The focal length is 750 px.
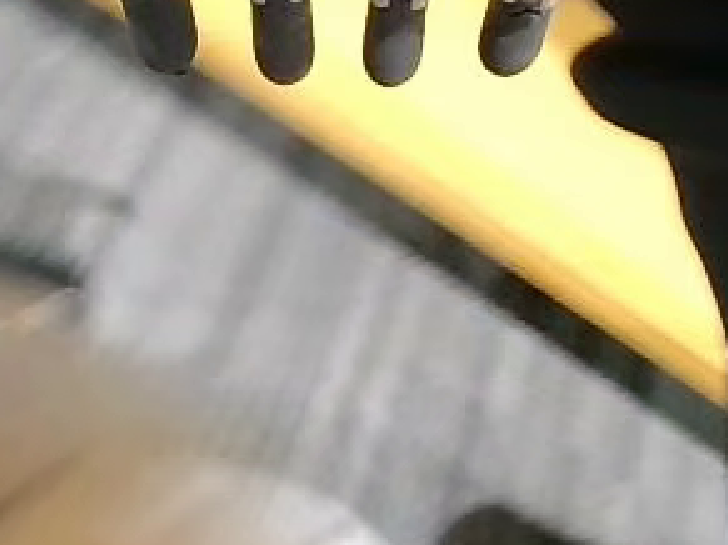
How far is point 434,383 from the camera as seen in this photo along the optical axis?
2.202 ft

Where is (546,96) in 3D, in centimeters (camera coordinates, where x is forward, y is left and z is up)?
(52.0, -12.7, 12.3)

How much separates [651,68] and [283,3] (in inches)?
4.01

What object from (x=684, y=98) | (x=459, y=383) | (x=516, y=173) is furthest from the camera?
(x=459, y=383)

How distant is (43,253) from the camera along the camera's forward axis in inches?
20.76

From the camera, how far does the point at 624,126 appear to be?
0.215ft

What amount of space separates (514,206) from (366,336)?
0.196 m

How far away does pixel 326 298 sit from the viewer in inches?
24.85

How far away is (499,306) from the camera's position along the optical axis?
723mm

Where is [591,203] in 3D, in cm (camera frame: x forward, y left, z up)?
(52.5, -15.8, 4.9)

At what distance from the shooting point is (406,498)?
2.093ft

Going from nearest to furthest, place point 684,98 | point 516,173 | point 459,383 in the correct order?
point 684,98, point 516,173, point 459,383

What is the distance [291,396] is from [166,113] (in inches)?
9.64

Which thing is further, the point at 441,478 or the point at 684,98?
the point at 441,478

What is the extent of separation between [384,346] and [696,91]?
59.8 centimetres

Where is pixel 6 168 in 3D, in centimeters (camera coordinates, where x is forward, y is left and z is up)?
(52.4, 25.4, 7.4)

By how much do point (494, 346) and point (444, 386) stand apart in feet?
0.227

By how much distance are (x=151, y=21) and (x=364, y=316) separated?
0.515 m

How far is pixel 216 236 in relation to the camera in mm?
591

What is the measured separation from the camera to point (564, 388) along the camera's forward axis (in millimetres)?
747

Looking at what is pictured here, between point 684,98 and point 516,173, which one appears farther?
point 516,173

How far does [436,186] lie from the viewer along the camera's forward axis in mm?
512

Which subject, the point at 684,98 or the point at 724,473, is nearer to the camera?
the point at 684,98
